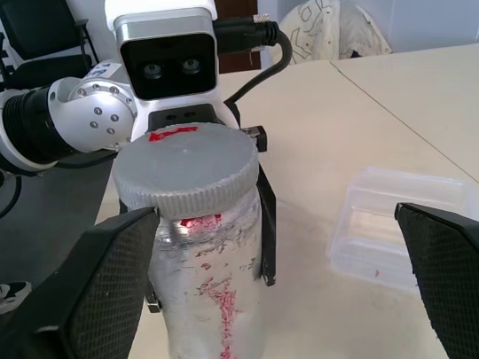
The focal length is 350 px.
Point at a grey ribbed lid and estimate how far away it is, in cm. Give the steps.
Position in the image: (190, 170)
Edges: (114, 176), (258, 165)
Size in pixels = √((258 - 114)² + (176 - 165)²) = 144 px
Physical size ≈ 4.7 cm
Distance = focal length × physical size / size in pixels = 350 × 4.7 / 144 = 11.4 cm
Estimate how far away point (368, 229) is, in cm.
31.8
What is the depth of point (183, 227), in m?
0.110
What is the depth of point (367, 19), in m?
1.213
